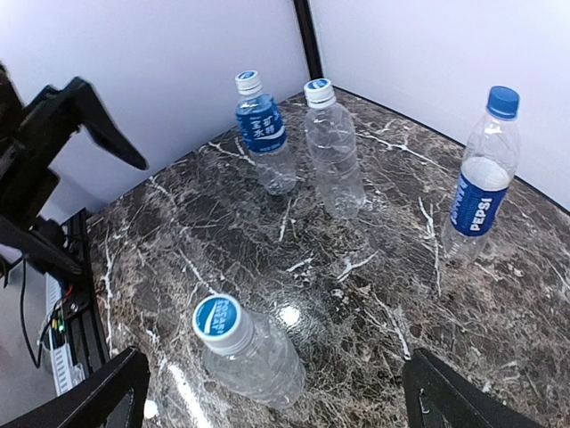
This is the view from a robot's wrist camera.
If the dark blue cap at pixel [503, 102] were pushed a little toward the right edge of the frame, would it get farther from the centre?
yes

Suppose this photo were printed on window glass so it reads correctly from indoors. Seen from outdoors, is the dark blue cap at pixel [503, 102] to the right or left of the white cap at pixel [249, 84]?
left

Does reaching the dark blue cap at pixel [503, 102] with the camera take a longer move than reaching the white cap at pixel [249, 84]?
no

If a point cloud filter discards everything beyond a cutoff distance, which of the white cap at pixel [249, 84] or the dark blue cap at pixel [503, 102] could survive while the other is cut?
the dark blue cap

